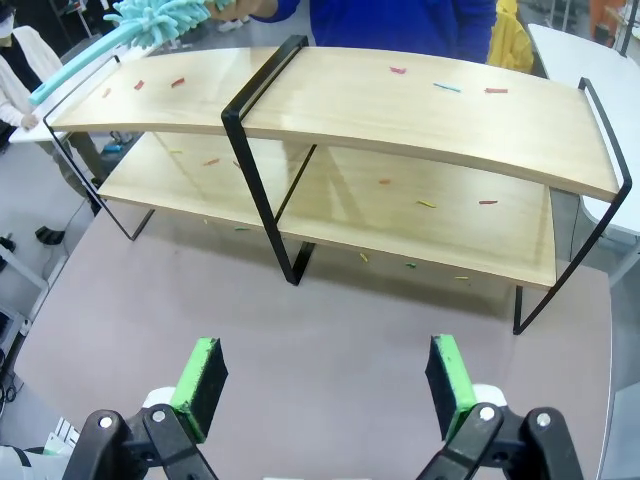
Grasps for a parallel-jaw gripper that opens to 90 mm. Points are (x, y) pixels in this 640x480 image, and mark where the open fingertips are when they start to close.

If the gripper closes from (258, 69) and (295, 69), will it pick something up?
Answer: Yes

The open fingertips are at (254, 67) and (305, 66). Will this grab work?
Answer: Yes

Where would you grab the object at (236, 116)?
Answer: [[238, 88], [302, 63]]

